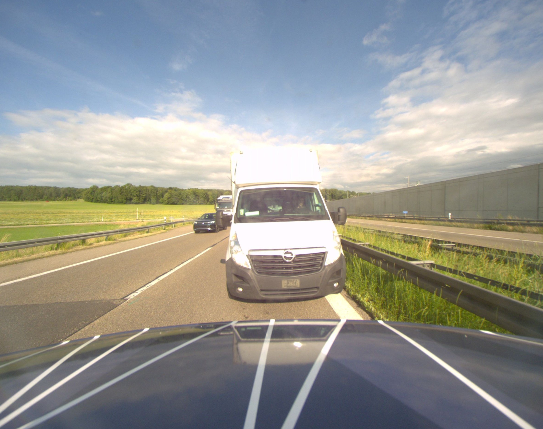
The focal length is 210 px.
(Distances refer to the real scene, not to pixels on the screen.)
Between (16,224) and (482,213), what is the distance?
282 ft

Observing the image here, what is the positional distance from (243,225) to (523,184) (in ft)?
98.5

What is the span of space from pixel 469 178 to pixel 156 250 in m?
34.2

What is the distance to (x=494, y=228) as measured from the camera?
1711 centimetres

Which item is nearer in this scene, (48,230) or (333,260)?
(333,260)

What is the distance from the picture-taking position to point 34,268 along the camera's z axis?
7.39 meters

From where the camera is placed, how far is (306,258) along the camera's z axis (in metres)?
3.07

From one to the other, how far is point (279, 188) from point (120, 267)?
20.5ft

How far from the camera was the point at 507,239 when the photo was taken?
11693 millimetres

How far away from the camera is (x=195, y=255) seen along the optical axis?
8373 millimetres

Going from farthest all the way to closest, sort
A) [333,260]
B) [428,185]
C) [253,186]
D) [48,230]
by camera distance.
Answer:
[48,230]
[428,185]
[253,186]
[333,260]

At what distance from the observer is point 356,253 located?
15.2ft

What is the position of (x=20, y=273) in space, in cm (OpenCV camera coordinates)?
(-800, 187, 674)

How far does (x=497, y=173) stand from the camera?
74.1ft

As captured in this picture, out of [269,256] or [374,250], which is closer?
[269,256]

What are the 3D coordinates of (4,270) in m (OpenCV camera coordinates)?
(-9.09, 1.89, 7.21)

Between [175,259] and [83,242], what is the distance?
698 cm

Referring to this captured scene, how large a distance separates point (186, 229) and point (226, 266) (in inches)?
820

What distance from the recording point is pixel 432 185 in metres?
31.5

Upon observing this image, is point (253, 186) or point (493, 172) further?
point (493, 172)

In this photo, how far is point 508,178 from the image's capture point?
70.6 feet

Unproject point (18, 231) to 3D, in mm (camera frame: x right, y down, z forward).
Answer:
(-44128, 2866, 36915)

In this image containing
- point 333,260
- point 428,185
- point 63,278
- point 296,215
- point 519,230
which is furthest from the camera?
point 428,185
